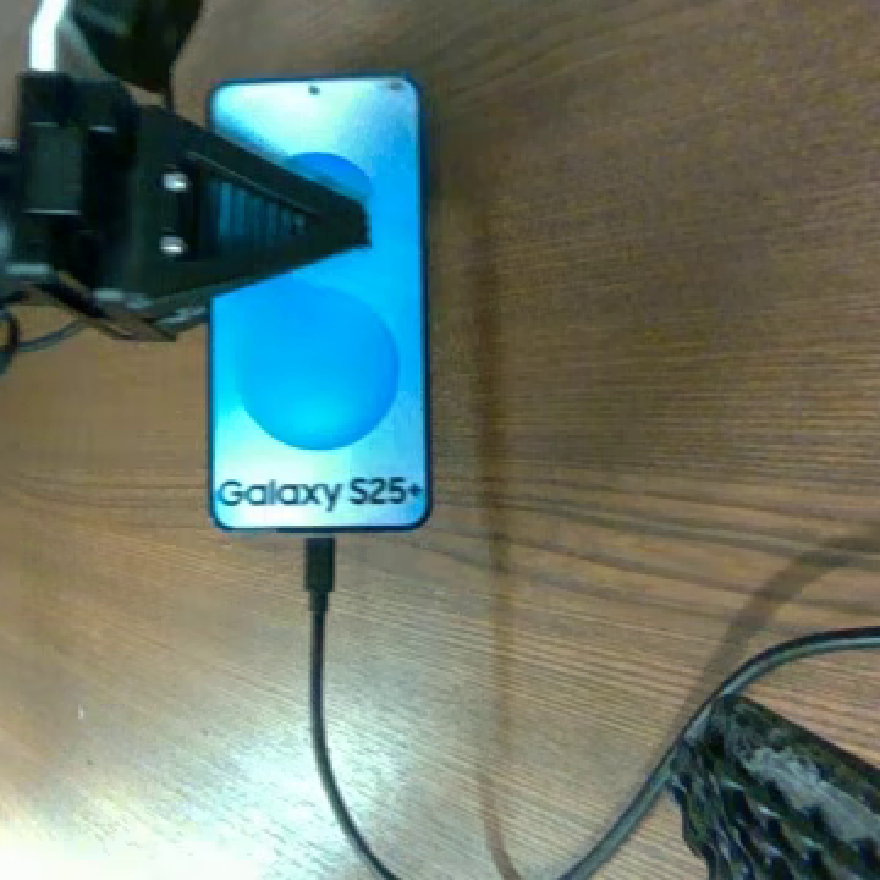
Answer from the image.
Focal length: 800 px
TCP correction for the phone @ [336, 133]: right by 0.2 cm / up by 5.6 cm
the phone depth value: 23.7 cm
